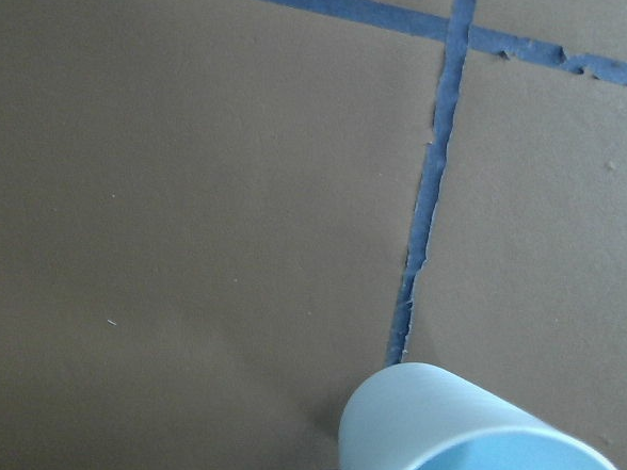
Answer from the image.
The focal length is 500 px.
Find the distance between point column 358, row 443 and the camera. I need it in metres. Tell me briefly.
The camera is 0.171 m from point column 358, row 443.
Is point column 99, row 226 less than 0.5 m away from where the picture was taken? Answer yes or no.
yes
Point column 582, row 119 — depth? I need it in metres. Tell me briefly.
It's roughly 0.216 m from the lens.
Report the depth value at point column 624, row 334. I need it in metres. Tell me briefly.
Close to 0.225 m.
What distance is point column 540, row 402 from the camera at? I need it in metres. Tell me briefly.
Roughly 0.223 m.
